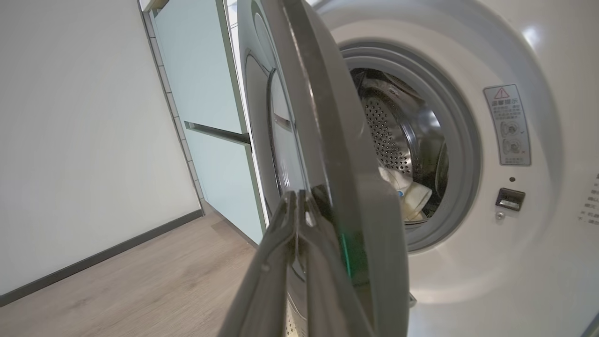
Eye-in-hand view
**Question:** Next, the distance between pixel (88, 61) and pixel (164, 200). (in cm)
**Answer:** 73.4 cm

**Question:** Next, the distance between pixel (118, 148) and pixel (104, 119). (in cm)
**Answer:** 14.5 cm

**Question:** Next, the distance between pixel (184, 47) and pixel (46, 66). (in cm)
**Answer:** 60.0 cm

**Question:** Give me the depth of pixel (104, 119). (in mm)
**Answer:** 1029 mm

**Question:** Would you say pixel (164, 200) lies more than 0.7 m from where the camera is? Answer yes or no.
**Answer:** Yes

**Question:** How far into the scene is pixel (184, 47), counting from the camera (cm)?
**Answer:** 82.5 cm

